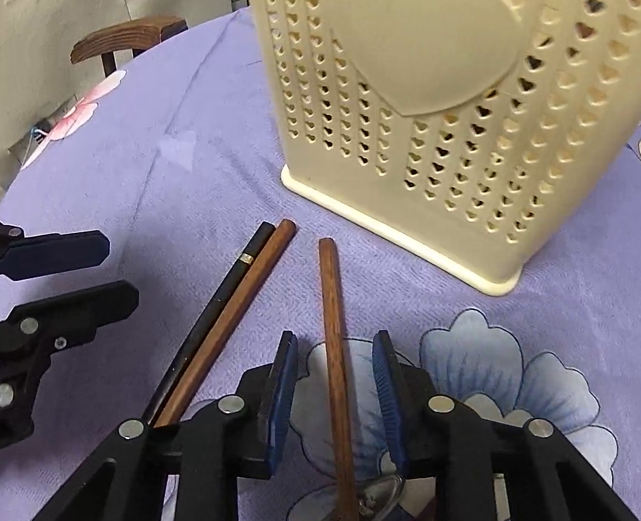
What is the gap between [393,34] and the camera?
0.250ft

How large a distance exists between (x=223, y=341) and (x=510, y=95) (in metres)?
0.134

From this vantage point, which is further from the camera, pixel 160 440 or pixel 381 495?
pixel 381 495

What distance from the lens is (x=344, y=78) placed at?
0.104m

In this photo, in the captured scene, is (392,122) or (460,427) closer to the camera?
(460,427)

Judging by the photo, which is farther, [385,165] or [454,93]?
[385,165]

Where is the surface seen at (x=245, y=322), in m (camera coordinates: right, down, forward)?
(-0.032, 0.026, 0.139)

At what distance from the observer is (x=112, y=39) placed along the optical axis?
0.381m

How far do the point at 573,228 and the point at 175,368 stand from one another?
217mm

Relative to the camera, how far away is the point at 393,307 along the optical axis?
5.48 inches

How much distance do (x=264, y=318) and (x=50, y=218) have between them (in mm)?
180

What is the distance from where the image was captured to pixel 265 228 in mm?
157

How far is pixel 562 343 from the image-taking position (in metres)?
0.122

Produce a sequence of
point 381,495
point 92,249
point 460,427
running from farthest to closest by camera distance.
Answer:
point 92,249 → point 381,495 → point 460,427

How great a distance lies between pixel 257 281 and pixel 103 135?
0.204 m

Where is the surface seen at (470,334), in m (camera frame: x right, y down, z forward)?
(0.063, 0.032, 0.130)

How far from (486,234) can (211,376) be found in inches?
4.82

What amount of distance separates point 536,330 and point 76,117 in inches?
15.86

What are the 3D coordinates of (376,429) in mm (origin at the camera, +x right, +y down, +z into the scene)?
(21, 64, 114)

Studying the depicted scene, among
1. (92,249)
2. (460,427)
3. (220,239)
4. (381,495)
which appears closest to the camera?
(460,427)

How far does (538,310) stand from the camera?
0.432 ft

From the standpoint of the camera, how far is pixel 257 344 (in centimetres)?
13.4

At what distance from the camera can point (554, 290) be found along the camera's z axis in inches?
5.36
